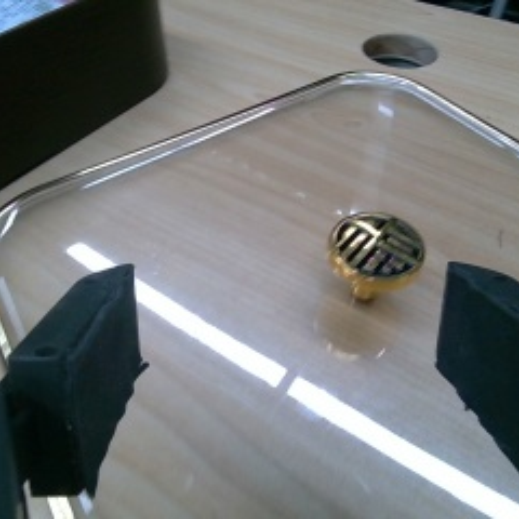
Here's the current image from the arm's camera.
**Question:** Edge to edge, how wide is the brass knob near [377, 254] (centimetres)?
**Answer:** 3.3

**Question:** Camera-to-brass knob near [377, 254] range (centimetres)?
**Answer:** 15.9

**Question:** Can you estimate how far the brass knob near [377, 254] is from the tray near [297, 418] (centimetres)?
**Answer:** 6.0

